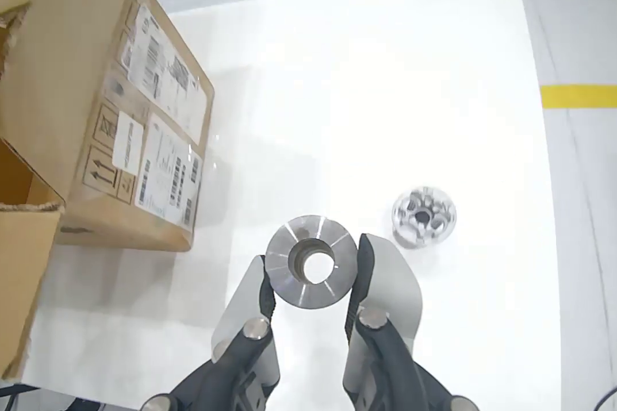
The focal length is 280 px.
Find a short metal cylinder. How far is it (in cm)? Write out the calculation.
Pixel: (301, 238)
Edge pixels: (311, 215), (311, 308)
Span in pixels = 308 - 215 = 93 px
True span ≈ 3.7 cm
Depth = focal length × true span / span in pixels = 280 × 3.7 / 93 = 11.1 cm
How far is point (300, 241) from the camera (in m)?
0.111
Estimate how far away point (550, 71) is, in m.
0.961
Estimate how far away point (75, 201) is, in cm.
20.4
